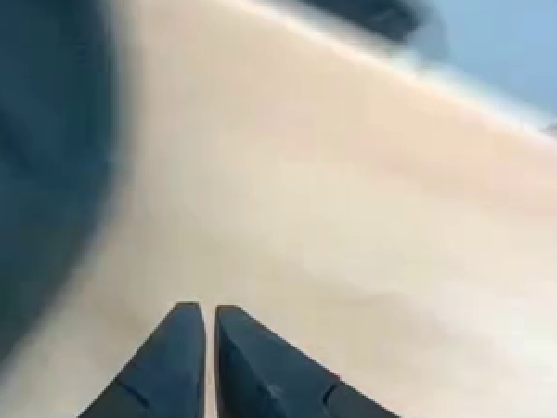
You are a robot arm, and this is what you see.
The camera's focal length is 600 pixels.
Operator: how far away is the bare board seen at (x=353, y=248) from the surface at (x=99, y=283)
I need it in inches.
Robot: about 2.4 in
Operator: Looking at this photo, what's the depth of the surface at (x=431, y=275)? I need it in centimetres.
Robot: about 15.1 cm
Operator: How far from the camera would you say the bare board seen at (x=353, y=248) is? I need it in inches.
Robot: about 5.8 in
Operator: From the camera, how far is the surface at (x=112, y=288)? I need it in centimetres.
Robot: about 13.9 cm
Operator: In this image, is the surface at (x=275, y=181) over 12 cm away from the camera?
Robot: yes
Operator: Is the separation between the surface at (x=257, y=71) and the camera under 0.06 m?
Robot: no
